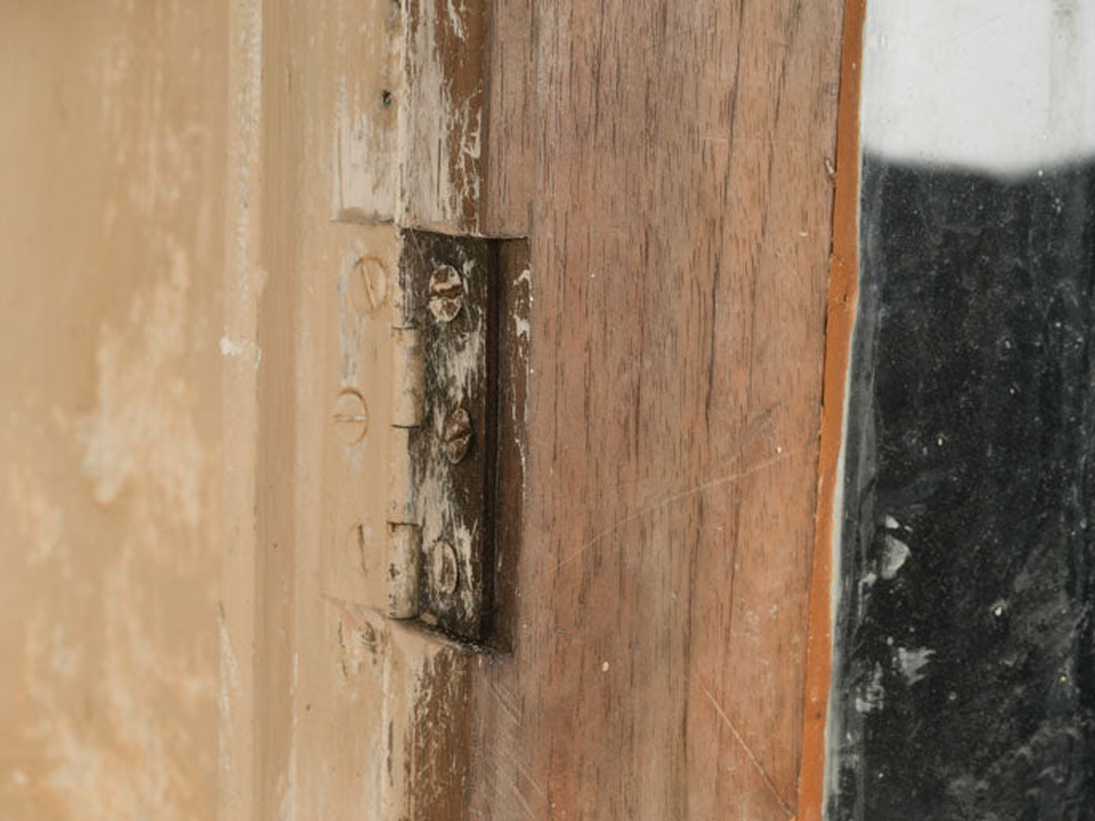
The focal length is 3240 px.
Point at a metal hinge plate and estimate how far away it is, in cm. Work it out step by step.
Location: (417, 427)
Edge pixels: (414, 617), (423, 230)
Size in pixels = √((423 - 414)² + (617 - 230)²) = 387 px
Physical size ≈ 6.3 cm
Depth = focal length · physical size / size in pixels = 3240 · 6.3 / 387 = 52.7 cm
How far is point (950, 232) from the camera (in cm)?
54.1
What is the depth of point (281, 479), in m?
0.570
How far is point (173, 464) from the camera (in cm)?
78.5
